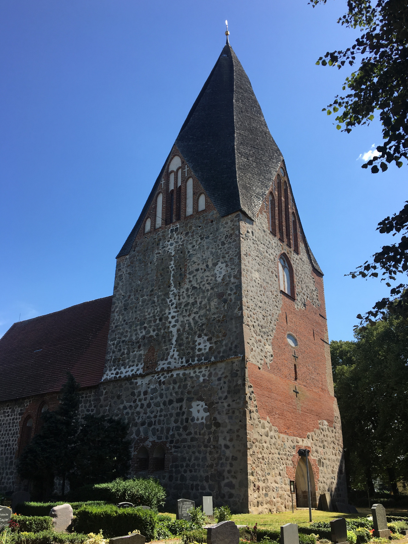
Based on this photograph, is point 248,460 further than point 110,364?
No

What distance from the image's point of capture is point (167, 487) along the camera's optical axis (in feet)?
49.4

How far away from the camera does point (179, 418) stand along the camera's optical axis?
1561cm

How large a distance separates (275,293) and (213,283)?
2.67 metres

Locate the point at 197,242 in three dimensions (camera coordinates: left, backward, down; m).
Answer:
(0.23, -17.99, -1.14)

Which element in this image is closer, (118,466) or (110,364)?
(118,466)

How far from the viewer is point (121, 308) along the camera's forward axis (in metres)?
19.6

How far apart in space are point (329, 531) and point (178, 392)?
6797 millimetres

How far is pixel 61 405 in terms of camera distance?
54.4ft

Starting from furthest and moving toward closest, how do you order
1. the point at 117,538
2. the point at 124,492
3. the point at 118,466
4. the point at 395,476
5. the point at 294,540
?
1. the point at 395,476
2. the point at 118,466
3. the point at 124,492
4. the point at 294,540
5. the point at 117,538

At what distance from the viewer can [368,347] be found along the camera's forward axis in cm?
2702

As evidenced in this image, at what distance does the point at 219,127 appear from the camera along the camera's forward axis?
21.5 meters

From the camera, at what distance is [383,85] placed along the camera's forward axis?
892cm

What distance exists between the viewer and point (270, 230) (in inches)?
748

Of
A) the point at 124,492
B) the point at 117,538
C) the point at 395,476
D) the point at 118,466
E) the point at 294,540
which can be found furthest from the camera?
the point at 395,476

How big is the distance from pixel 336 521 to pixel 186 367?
7.12 metres

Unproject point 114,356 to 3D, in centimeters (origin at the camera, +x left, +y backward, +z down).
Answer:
(365, -1881, 342)

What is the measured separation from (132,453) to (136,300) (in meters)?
5.94

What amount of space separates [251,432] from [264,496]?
1910 mm

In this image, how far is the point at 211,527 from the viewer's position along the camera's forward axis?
26.8ft

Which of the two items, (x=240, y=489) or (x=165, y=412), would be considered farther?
(x=165, y=412)

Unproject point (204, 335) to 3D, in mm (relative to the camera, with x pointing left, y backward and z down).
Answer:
(-25, -16079, 2227)

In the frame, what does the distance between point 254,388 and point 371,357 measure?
1445 centimetres
